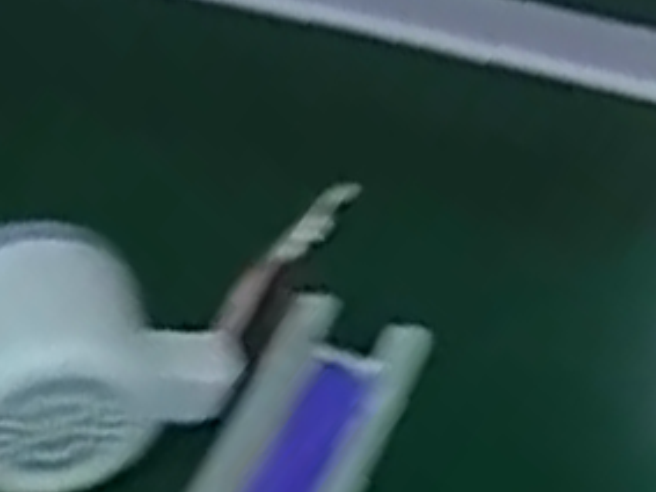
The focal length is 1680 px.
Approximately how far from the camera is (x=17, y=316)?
1.397 ft

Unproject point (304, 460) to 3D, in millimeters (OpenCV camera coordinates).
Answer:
(-7, 59, 462)

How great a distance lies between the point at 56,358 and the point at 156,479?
56 mm

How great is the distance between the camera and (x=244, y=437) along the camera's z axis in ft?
1.521

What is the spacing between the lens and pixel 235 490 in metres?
0.451

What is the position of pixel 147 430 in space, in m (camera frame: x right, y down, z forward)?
(-0.048, 0.049, 0.442)

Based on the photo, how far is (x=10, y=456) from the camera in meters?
0.434

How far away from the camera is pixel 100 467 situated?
0.444m

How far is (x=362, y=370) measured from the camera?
49.0 centimetres

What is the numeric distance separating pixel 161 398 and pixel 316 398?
0.055 meters

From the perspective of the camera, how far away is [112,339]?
433mm

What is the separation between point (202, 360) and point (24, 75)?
33.1 cm

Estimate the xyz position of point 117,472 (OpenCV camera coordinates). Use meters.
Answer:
(-0.057, 0.061, 0.448)

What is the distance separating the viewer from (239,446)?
0.462m

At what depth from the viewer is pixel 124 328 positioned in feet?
1.435
